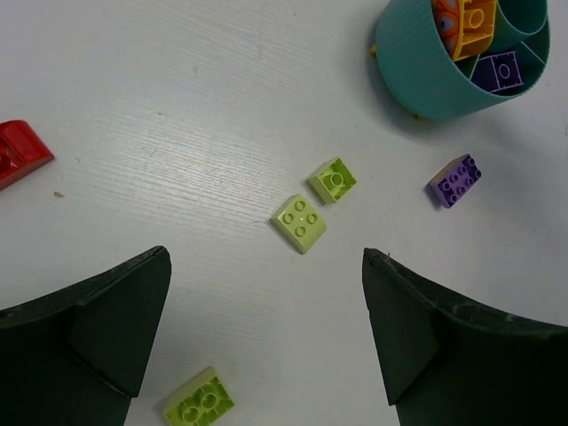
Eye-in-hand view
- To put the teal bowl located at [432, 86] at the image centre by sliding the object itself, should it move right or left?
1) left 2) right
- 1) left
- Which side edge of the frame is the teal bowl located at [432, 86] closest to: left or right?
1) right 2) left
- 1) right
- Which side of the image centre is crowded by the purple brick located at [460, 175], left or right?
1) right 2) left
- 1) right
